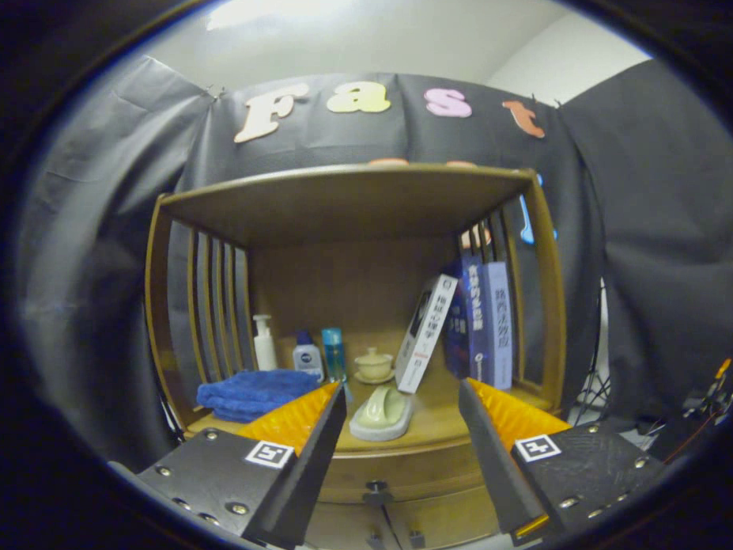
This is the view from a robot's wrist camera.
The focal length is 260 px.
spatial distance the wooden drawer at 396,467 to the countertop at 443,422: 10.7 centimeters.
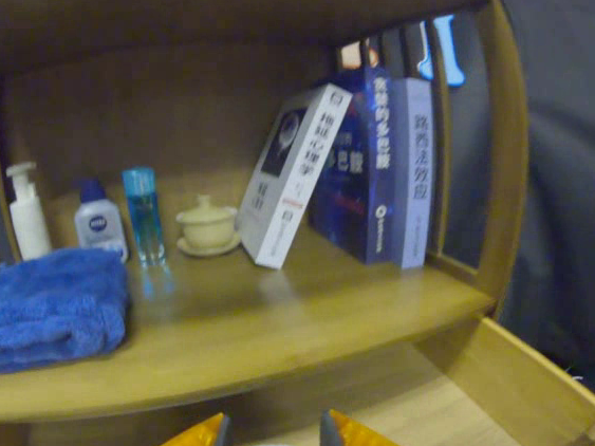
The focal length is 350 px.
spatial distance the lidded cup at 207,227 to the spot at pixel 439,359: 33.6 centimeters.
